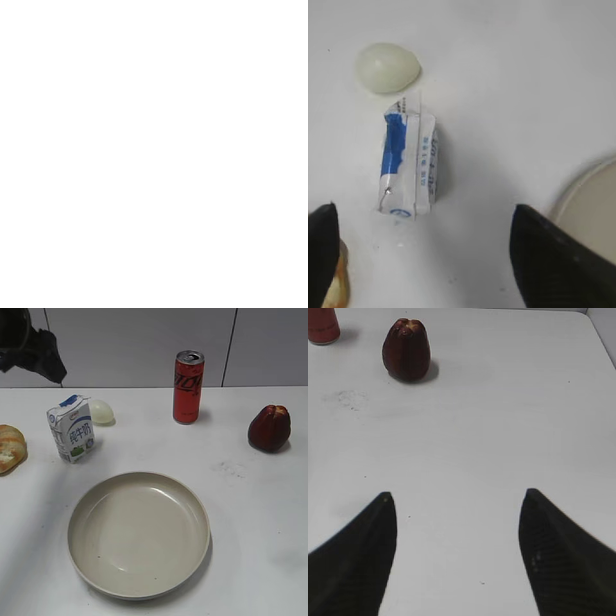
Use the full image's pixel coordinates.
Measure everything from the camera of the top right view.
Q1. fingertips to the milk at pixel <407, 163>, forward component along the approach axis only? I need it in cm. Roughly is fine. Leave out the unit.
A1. 8

